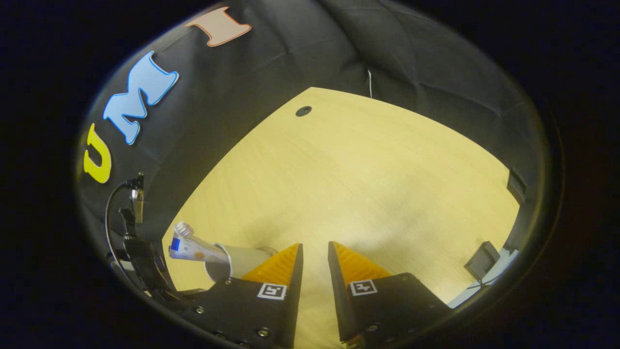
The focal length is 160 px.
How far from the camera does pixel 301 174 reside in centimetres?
31.6

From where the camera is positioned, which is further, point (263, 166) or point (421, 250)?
point (263, 166)

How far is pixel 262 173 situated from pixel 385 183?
276 millimetres

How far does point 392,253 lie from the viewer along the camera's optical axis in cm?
17.5

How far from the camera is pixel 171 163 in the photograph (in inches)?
17.26

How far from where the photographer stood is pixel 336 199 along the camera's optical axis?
253 mm

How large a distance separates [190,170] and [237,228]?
39.5cm

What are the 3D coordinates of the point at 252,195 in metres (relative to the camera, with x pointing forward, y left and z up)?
(0.358, 0.123, -0.015)

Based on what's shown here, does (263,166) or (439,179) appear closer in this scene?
(439,179)

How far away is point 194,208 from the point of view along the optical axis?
49.9 cm

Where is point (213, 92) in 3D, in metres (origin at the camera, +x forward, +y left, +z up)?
(0.352, 0.290, 0.345)

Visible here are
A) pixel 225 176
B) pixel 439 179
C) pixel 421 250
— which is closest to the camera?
pixel 421 250

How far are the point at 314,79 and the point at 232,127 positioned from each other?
0.371 m

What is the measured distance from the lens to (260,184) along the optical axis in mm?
360

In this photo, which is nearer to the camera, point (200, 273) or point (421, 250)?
point (421, 250)

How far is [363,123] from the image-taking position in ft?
0.988

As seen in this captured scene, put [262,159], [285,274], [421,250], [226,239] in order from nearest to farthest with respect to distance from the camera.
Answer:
[285,274] → [421,250] → [226,239] → [262,159]

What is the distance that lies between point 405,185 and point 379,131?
0.140 m

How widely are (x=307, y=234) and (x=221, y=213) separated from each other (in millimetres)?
276

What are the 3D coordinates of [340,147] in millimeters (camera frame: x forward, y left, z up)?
(300, -70, 94)

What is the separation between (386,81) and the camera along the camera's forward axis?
1.358ft

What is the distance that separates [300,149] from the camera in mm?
352

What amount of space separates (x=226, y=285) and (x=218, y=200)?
16.32 inches
